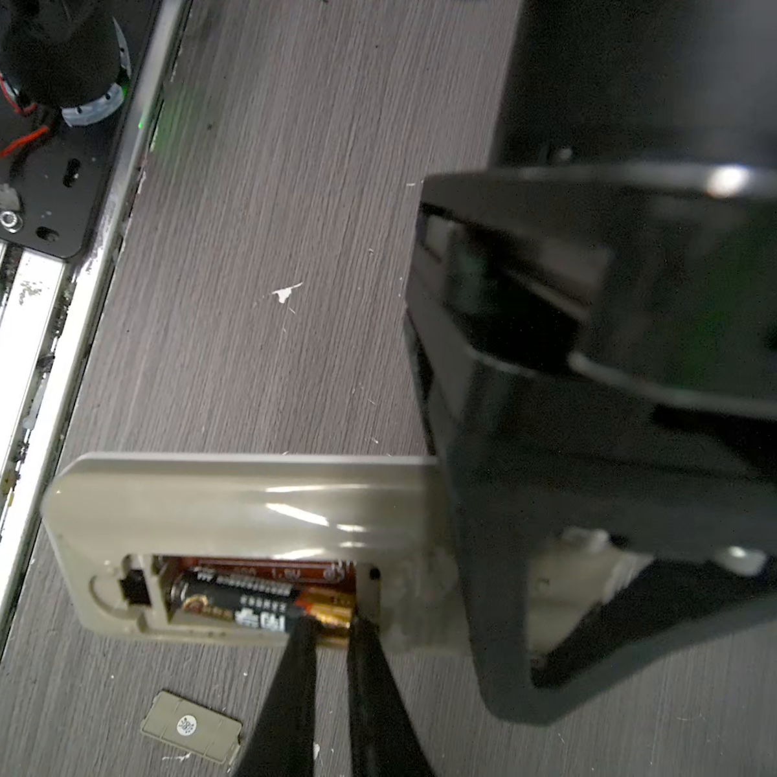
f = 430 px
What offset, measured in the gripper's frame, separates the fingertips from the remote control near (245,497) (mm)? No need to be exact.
left by 17 mm / up by 30 mm / forward by 9 mm
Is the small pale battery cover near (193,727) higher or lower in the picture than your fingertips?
lower
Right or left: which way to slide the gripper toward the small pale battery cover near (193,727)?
left
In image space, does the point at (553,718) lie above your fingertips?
no
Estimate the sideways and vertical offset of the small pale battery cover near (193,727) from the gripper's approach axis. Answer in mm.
left by 82 mm / down by 199 mm
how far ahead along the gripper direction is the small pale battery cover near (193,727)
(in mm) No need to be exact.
89 mm
